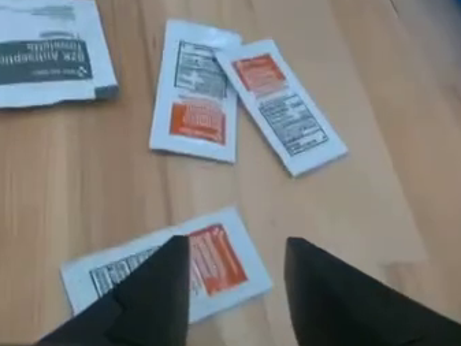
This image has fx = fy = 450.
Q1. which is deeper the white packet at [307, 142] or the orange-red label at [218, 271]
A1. The white packet

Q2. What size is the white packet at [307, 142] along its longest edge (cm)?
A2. ~6.3 centimetres

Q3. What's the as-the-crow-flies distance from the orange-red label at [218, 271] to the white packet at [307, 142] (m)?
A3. ~0.068 metres

